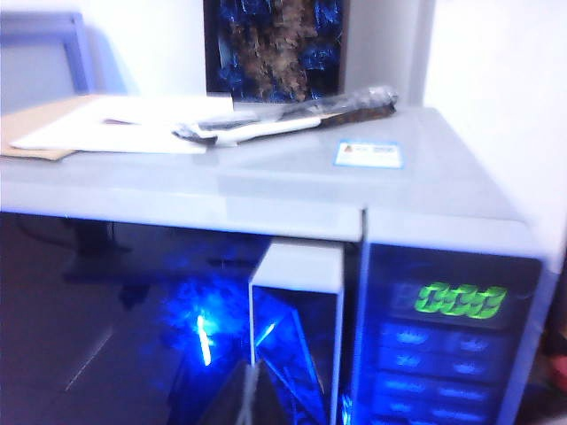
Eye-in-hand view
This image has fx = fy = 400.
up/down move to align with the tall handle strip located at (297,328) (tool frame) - 4.2 centimeters down.
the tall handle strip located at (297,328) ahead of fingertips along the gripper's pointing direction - 5.0 centimeters.
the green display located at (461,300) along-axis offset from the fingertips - 7.2 centimeters.
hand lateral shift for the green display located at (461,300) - 8.4 centimeters right.
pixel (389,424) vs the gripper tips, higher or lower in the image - Lower.
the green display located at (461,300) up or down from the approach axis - Down.
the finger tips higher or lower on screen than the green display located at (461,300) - Lower.
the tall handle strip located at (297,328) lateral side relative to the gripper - Right.
